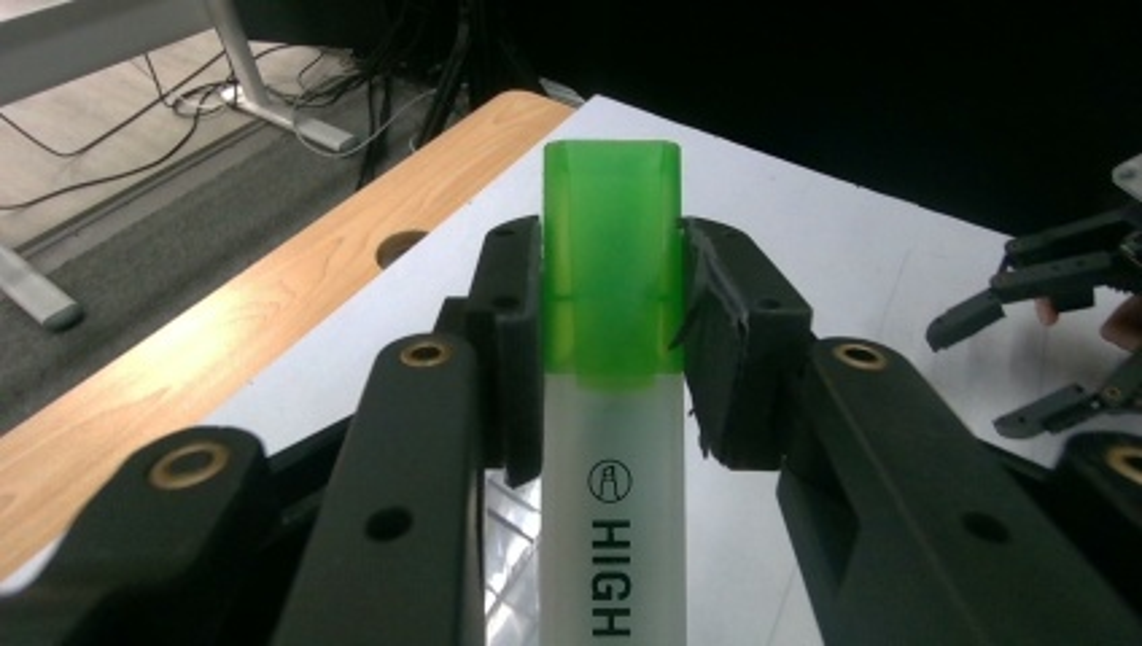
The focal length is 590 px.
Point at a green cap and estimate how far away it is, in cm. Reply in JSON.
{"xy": [612, 181], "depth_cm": 9.2}
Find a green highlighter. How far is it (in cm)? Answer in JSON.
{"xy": [612, 553], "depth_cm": 9.6}
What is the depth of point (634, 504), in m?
0.096
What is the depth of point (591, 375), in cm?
9.1
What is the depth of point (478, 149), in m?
0.536
